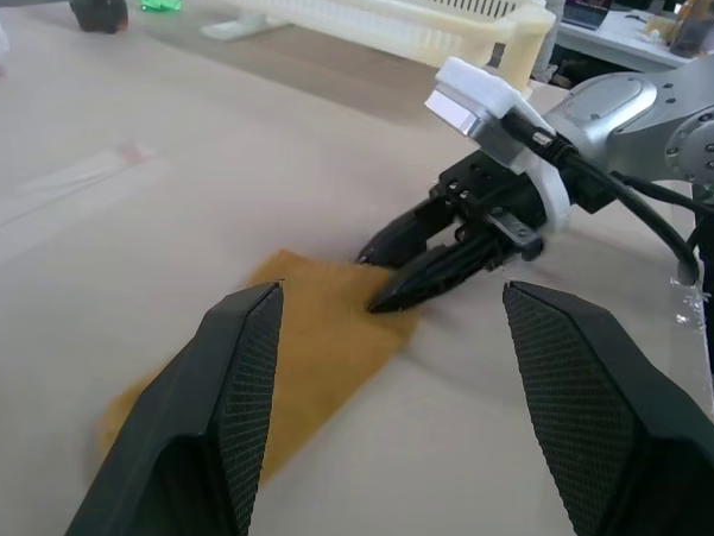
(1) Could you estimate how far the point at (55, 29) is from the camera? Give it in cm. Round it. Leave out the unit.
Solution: 51
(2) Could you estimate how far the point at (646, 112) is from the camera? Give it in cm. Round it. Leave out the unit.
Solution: 24
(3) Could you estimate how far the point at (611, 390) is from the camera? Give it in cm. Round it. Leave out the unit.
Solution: 6
